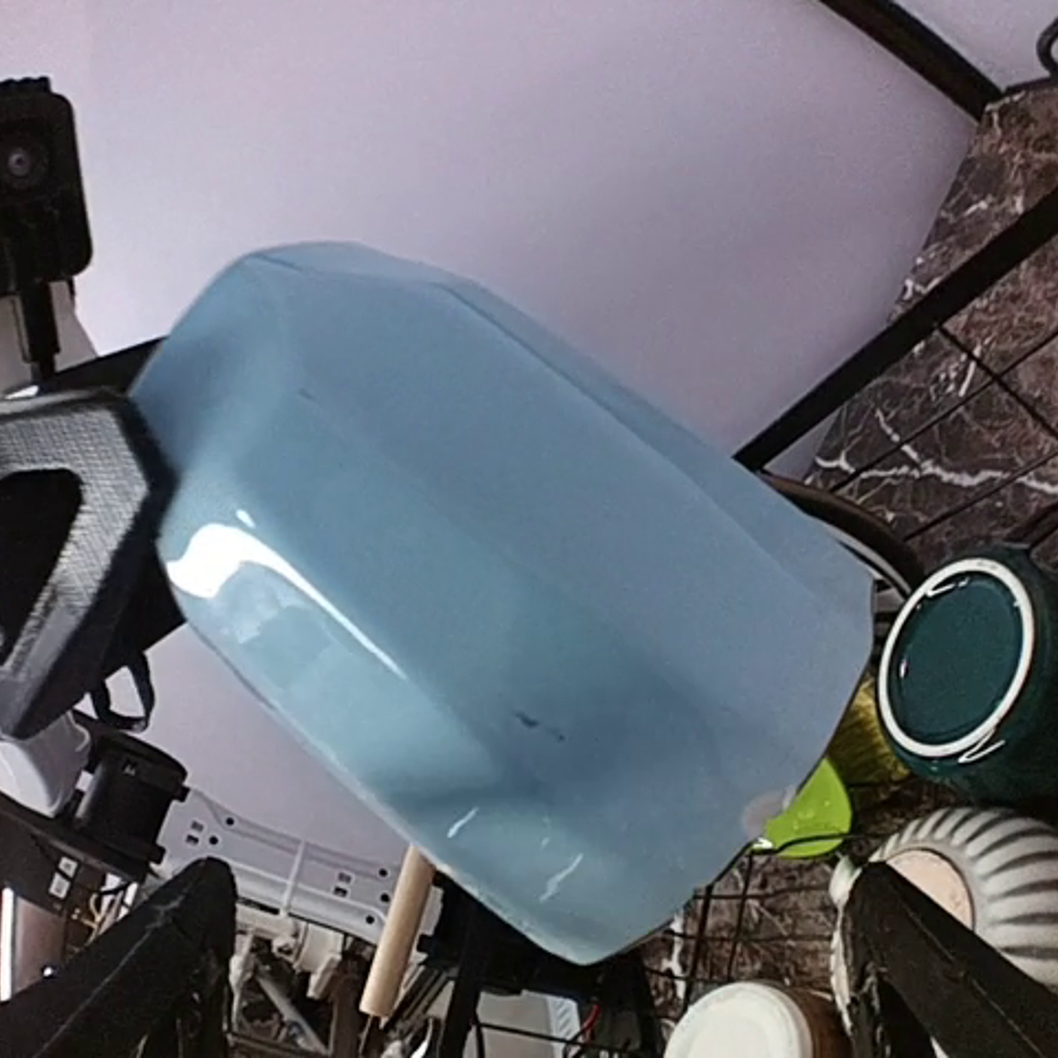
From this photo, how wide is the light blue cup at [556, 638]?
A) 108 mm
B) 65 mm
B
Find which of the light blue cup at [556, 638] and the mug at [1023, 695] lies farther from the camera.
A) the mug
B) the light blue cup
A
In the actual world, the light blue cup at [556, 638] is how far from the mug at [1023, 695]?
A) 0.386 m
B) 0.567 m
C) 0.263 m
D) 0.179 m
D
